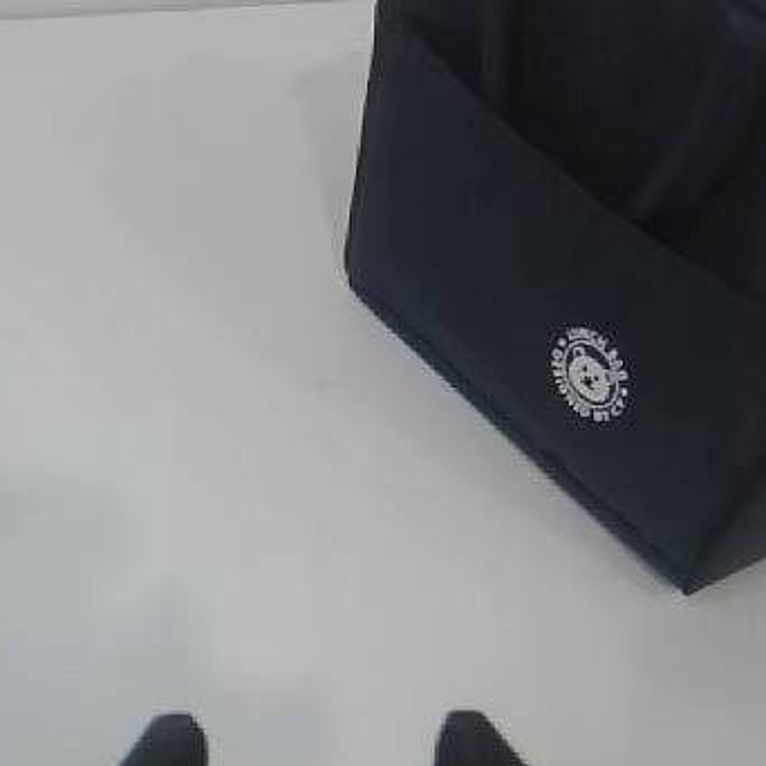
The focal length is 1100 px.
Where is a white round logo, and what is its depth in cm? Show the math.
Pixel: (592, 379)
Endpoints: (568, 330), (612, 418)
Span in the image = √((612 − 568)² + (418 − 330)²) = 98 px
True span ≈ 2.7 cm
Depth = focal length × true span / span in the image = 1100 × 2.7 / 98 = 30.3 cm
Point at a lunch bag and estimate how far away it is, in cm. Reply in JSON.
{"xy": [690, 236], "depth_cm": 24.8}
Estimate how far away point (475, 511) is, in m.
0.34
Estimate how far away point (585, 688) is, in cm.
30.1
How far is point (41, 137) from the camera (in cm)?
46.2
